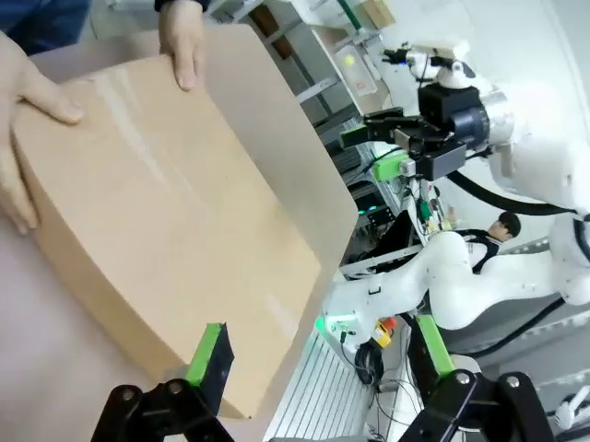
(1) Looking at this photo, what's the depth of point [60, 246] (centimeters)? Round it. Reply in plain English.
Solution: The camera sees point [60, 246] at a depth of 23 cm.
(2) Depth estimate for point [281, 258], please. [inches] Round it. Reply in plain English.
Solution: The z-distance from the camera to point [281, 258] is 16 in.
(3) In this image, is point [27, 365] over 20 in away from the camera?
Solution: no
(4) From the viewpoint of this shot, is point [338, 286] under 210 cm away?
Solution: yes
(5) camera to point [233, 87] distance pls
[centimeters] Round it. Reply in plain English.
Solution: From where the picture was taken, point [233, 87] is about 61 cm away.
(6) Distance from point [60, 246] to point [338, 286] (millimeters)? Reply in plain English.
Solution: distance from point [338, 286] to point [60, 246] is roughly 712 mm
